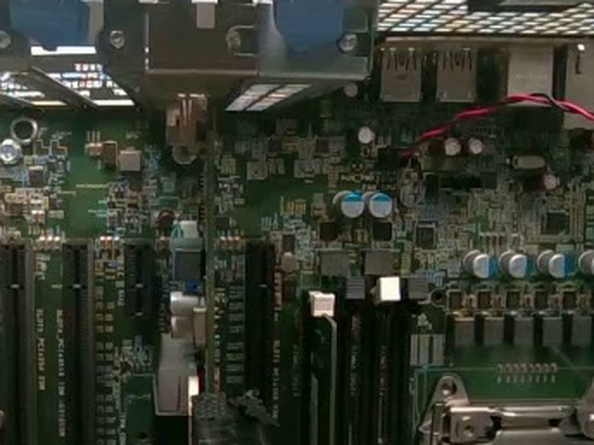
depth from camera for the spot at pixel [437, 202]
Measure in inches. 9.6 inches
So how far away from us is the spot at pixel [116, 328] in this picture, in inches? 9.0 inches
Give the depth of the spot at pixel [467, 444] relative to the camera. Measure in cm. 24.9 centimetres
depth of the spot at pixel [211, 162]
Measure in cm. 22.0 centimetres
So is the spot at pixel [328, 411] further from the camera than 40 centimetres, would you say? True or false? False
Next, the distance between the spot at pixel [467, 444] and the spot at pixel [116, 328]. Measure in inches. 5.1 inches
